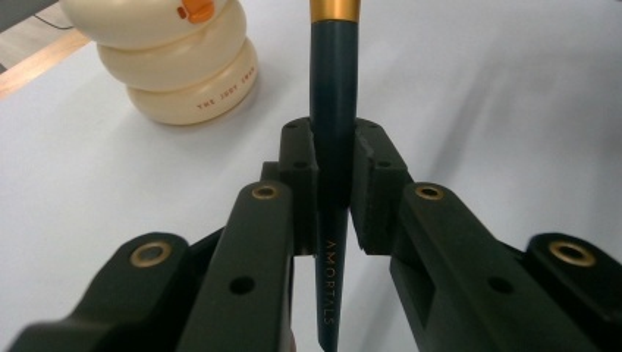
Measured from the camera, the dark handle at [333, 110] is 9 centimetres away.
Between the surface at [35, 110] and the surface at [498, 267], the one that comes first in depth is the surface at [498, 267].
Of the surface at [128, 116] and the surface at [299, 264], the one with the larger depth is the surface at [128, 116].
